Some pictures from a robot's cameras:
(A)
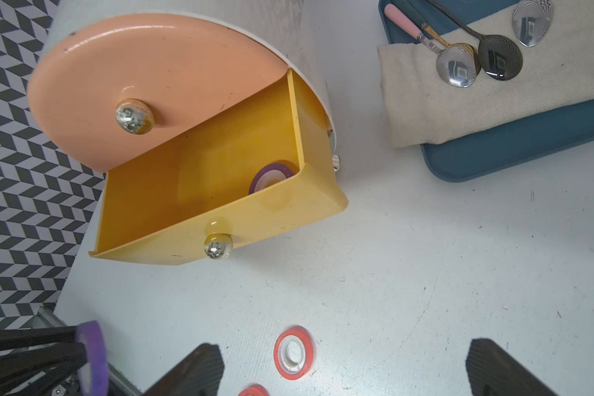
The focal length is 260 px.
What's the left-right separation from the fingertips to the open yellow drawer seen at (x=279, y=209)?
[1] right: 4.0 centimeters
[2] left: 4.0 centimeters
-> 2
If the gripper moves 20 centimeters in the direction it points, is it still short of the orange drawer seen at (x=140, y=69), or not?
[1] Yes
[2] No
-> 2
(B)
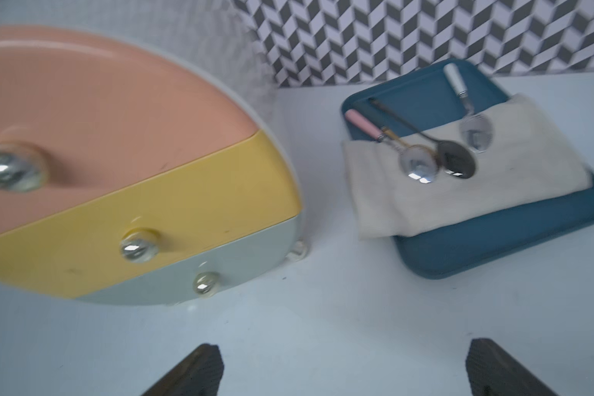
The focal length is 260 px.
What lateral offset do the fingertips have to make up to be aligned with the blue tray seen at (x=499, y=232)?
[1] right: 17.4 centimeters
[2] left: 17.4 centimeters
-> 1
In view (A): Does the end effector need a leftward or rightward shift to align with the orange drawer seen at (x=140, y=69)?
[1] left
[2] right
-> 1
